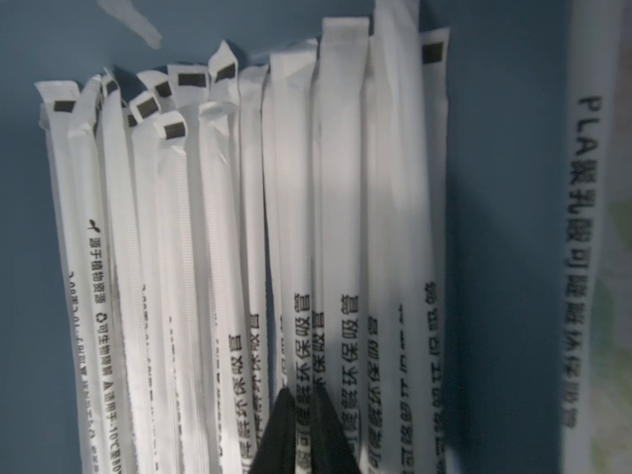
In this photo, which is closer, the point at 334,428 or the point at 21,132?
the point at 334,428

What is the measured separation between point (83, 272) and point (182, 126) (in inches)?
2.83

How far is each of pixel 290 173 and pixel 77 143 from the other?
89mm

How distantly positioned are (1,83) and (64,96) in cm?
2.1

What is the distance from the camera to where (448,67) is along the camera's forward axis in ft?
0.287

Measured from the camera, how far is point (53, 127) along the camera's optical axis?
10.4 centimetres

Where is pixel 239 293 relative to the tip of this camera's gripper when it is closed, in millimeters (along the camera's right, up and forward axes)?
(-21, 33, 3)

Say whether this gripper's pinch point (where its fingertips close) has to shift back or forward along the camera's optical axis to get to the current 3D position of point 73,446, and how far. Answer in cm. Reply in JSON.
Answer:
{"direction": "forward", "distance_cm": 2.4}

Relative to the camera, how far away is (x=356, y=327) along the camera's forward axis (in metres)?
0.092

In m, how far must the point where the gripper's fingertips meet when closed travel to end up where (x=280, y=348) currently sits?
0.016

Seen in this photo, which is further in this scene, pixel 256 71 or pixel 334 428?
pixel 256 71

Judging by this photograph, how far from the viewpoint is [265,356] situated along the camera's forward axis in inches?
3.92

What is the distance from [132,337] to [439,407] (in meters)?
0.119

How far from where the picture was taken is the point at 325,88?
0.295 feet

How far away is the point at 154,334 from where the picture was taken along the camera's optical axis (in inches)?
4.12

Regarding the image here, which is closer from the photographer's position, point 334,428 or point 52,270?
point 334,428

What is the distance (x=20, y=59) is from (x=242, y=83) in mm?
84

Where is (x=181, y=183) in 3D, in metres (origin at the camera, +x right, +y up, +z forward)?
(-0.052, 0.019, 0.098)

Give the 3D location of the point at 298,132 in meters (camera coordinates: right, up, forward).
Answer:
(-0.006, 0.033, 0.091)

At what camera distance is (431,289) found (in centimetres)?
8.7

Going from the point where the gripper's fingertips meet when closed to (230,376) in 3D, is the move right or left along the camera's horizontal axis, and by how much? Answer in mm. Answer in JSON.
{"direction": "left", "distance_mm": 25}

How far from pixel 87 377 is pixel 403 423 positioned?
0.425 ft

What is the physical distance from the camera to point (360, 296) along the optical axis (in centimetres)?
9.3

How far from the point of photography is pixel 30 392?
10.6 centimetres

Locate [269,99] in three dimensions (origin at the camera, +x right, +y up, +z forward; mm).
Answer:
(-17, 46, 95)
